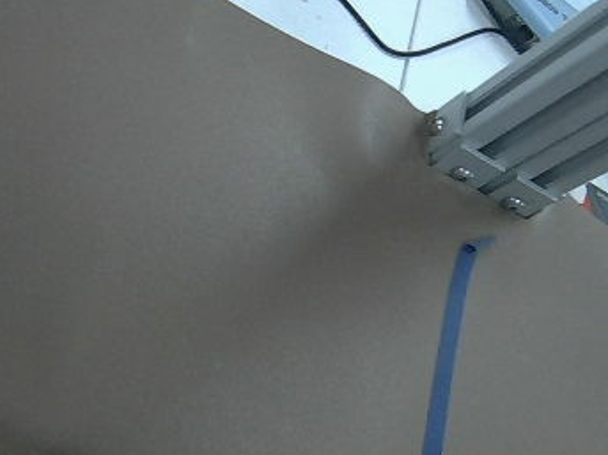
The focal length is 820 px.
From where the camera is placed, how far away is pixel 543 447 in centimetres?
37.4

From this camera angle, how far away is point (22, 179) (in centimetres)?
29.2

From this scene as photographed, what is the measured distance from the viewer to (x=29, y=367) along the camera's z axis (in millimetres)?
269

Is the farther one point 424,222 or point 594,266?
point 594,266

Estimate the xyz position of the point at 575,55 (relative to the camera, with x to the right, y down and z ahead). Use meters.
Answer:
(0.104, -0.066, 0.326)

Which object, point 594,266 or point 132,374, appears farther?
point 594,266

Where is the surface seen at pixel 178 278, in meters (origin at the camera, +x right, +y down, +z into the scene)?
(-0.048, 0.019, 0.309)

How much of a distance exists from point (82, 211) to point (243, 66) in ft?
0.348

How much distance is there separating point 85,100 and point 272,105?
8.4 centimetres

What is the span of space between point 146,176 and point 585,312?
9.27 inches

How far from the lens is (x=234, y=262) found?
1.067 feet

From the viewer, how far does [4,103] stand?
0.300m

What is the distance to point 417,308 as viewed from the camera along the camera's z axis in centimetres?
36.5

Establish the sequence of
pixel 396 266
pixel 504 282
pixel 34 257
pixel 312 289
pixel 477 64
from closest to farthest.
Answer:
pixel 34 257 < pixel 312 289 < pixel 396 266 < pixel 504 282 < pixel 477 64

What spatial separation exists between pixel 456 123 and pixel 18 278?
0.206 meters

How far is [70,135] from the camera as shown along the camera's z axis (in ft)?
1.013

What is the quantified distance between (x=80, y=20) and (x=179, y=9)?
0.153 feet

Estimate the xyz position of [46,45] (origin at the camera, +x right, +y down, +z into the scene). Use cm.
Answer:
(-9.9, -7.0, 31.8)

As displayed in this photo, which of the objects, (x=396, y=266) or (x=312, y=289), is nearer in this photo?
(x=312, y=289)

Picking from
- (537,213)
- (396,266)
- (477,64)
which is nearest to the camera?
(396,266)

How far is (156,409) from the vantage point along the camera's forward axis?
286 mm

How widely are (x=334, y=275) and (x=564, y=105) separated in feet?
0.384

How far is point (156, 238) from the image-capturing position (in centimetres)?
31.1
